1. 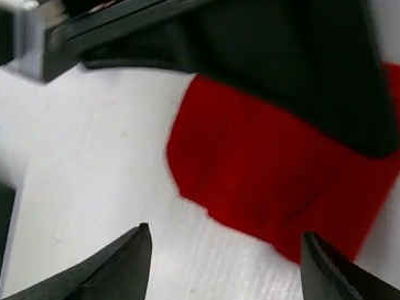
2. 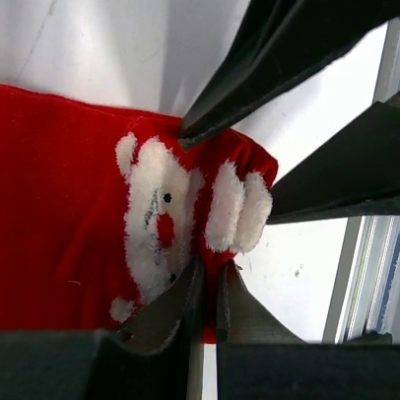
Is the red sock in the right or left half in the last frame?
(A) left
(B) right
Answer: (A) left
